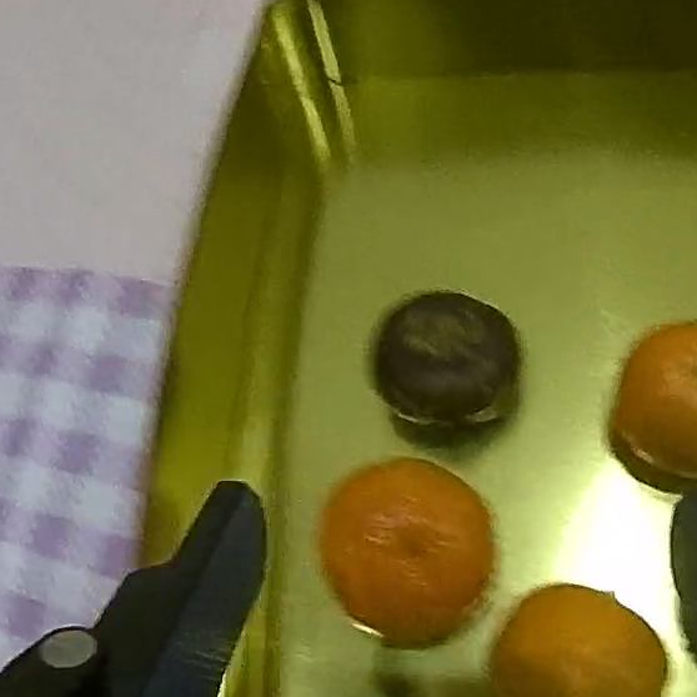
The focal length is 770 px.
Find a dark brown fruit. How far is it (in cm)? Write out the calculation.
Pixel: (444, 354)
Edges: (371, 359), (519, 359)
Span in pixels = 519 - 371 = 148 px
True span ≈ 3.7 cm
Depth = focal length × true span / span in pixels = 770 × 3.7 / 148 = 19.2 cm
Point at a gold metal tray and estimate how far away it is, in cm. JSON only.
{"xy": [596, 150], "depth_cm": 24.2}
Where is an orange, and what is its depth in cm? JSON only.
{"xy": [575, 663], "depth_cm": 14.0}
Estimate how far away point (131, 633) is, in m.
0.076
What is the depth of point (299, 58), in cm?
24.5
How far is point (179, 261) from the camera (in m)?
0.234
